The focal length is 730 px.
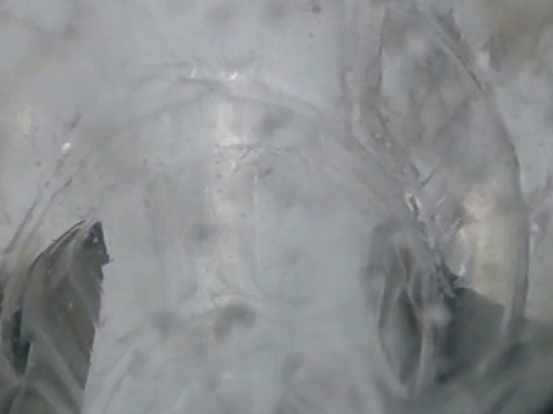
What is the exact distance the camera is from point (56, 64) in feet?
0.882

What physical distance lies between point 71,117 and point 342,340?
4.86 inches

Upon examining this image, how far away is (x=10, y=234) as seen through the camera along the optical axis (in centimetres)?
24.5

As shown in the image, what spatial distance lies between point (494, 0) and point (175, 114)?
5.01 inches

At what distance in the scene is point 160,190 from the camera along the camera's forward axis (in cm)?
24.8

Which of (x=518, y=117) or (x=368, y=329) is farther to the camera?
(x=518, y=117)

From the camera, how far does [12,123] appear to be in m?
0.260

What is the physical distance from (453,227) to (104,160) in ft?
0.395

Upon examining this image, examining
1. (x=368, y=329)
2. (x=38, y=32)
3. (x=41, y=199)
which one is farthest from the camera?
(x=38, y=32)

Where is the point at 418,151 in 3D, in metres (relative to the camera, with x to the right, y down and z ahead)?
(0.049, -0.019, 0.249)

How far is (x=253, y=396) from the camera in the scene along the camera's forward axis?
21.6cm

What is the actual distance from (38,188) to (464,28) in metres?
0.164

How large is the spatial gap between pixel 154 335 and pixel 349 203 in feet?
0.249

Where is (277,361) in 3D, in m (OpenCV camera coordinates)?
(0.000, 0.046, 0.222)

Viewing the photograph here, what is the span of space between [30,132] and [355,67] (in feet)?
0.391

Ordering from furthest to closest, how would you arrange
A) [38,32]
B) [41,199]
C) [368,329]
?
1. [38,32]
2. [41,199]
3. [368,329]

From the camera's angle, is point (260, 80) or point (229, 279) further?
point (260, 80)

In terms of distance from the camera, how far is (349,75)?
10.27 inches

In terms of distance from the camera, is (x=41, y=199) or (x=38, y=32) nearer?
(x=41, y=199)

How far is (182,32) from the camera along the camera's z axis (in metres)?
0.272

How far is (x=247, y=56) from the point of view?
26.6 centimetres

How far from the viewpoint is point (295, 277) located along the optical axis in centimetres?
23.5

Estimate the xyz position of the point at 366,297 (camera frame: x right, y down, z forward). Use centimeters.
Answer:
(2.8, 2.8, 23.2)
